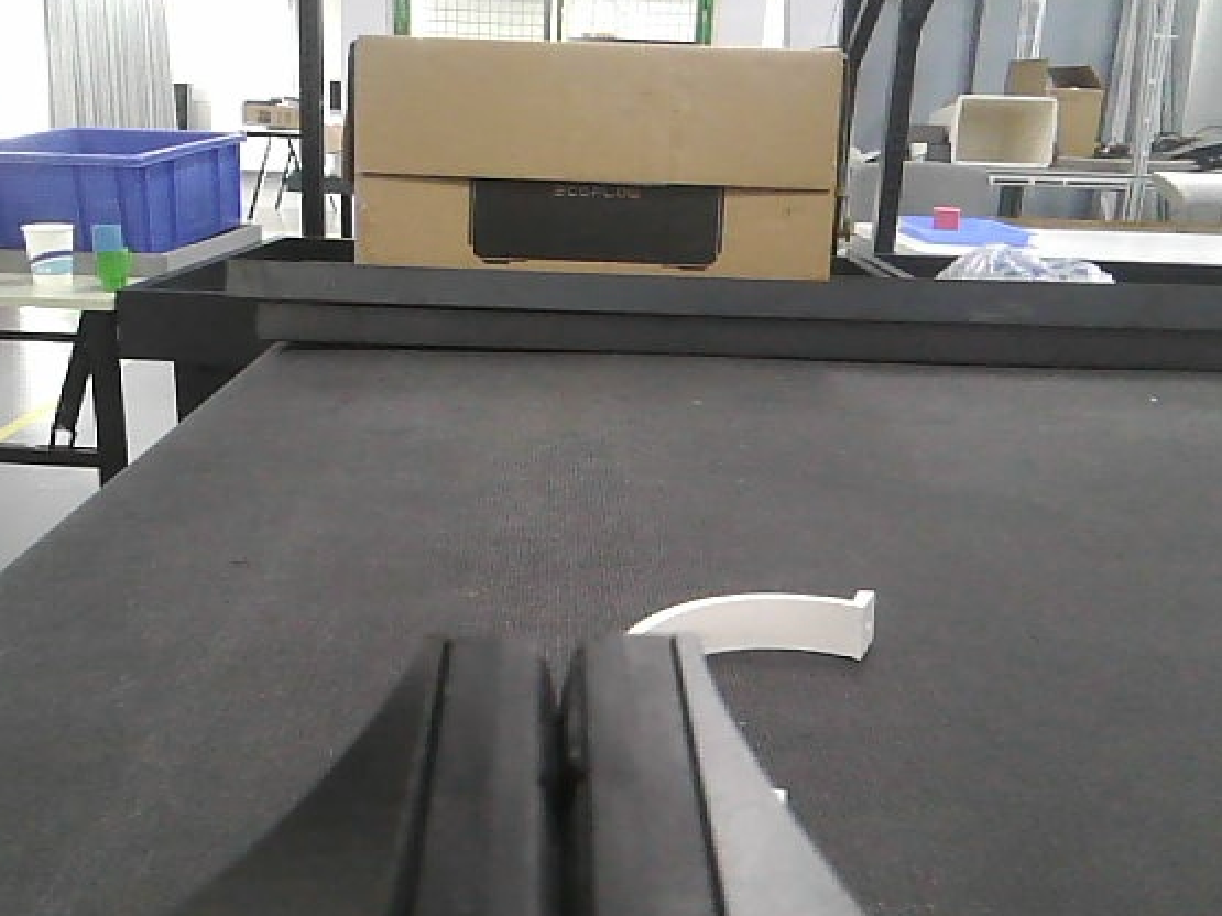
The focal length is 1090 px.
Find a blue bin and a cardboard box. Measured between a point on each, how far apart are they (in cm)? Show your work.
Blue bin: pixel (155, 181), depth: about 168.4 cm
Cardboard box: pixel (575, 157), depth: about 104.2 cm
Difference in the image plane: about 63.1 cm
Depth difference = 168.4 - 104.2 = 64.2 cm
Straight-line distance = sqrt(difference in the image plane^2 + depth difference^2) = sqrt(63.1^2 + 64.2^2) = 90.0 cm
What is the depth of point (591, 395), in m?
0.91
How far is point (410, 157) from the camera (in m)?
1.05
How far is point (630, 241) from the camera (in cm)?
106.0
